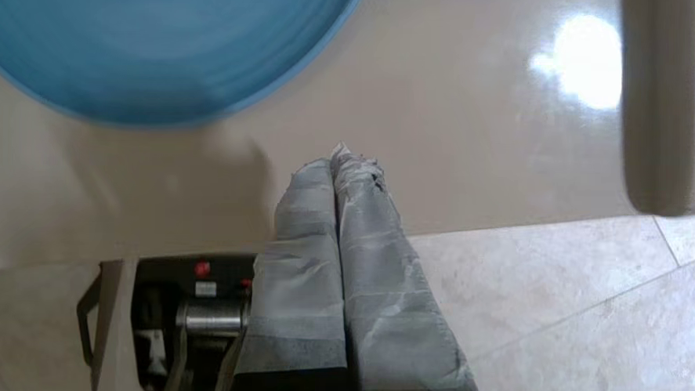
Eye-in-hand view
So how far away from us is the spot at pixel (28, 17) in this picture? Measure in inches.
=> approximately 8.2 in
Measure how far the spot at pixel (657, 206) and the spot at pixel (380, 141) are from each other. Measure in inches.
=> approximately 4.3 in
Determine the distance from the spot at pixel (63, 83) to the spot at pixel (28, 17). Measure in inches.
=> approximately 1.3 in
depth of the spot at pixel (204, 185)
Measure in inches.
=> approximately 8.8 in
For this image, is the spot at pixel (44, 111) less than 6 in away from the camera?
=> nope
